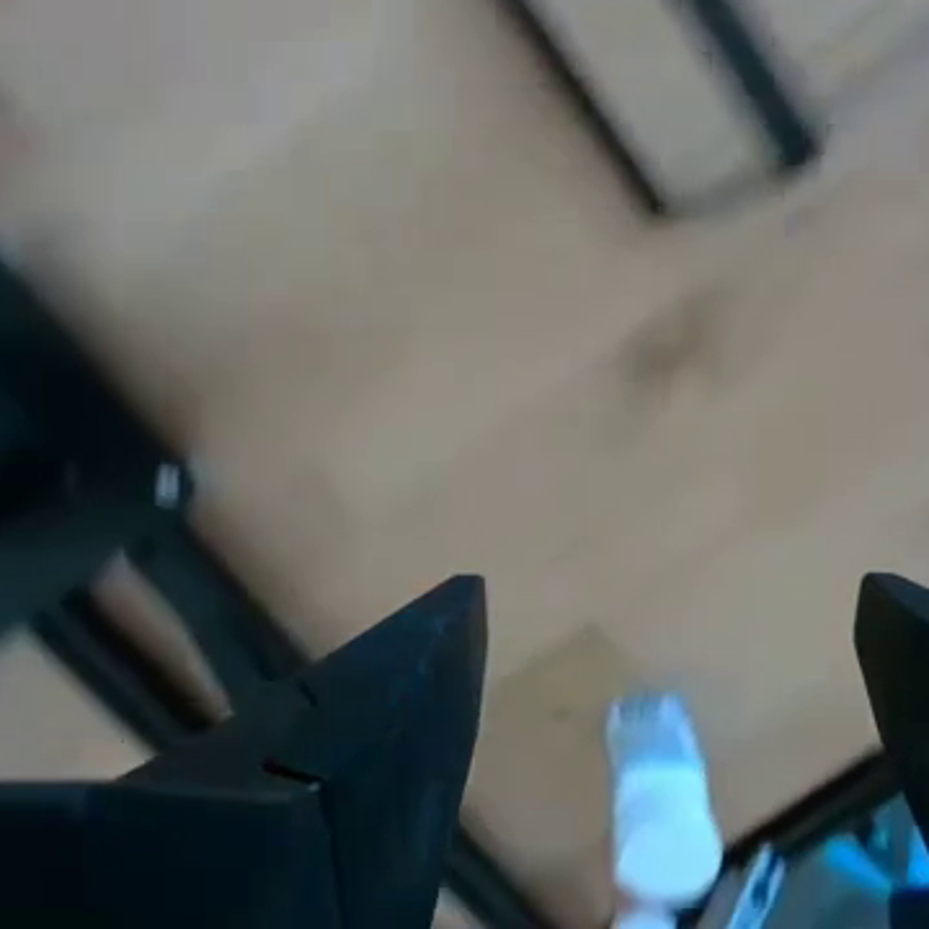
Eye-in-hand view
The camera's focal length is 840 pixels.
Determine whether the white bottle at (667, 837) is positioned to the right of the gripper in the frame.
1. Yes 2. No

1. Yes

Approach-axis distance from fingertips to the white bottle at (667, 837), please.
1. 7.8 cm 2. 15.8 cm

2. 15.8 cm

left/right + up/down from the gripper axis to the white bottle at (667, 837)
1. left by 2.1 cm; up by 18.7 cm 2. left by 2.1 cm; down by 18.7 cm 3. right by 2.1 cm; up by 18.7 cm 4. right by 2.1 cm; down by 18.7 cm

4. right by 2.1 cm; down by 18.7 cm

